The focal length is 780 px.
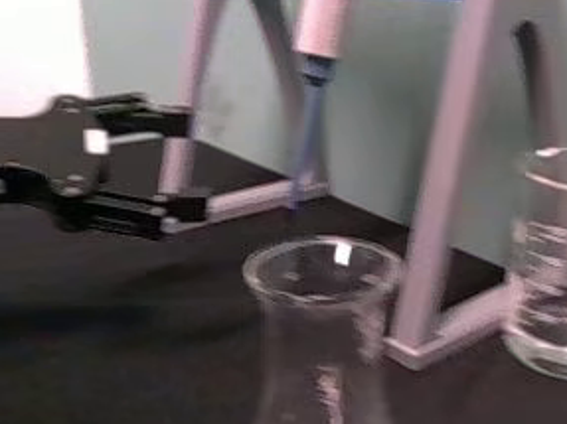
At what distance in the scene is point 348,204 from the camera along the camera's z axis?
715 millimetres

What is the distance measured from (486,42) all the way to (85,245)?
0.36 meters

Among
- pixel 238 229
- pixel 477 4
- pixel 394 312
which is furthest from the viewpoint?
pixel 238 229

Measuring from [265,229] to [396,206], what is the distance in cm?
11.4

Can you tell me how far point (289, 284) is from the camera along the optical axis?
23.7 centimetres

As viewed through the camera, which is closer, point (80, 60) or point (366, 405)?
point (366, 405)

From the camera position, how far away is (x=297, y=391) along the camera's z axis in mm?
217

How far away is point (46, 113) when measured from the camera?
442mm

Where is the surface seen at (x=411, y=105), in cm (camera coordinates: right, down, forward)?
(10.5, -8.6, 63.1)

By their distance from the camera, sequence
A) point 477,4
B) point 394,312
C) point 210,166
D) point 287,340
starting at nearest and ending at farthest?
point 287,340, point 477,4, point 394,312, point 210,166

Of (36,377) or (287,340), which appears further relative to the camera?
(36,377)

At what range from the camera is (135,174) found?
810 millimetres

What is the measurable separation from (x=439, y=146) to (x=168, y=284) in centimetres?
22.9

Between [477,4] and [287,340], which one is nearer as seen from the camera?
[287,340]

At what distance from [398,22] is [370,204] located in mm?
161

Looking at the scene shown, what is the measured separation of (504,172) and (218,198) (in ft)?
0.84

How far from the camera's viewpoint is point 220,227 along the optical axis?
2.175 ft

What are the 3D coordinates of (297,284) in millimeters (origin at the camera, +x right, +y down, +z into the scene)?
(5, 22, 238)

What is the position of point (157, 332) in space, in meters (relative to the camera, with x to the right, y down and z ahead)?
(-0.077, 0.075, 0.493)

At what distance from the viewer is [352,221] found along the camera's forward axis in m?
0.67

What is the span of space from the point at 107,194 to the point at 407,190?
31.4cm

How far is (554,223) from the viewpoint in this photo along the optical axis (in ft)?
1.31

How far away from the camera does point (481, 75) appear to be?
0.41 m
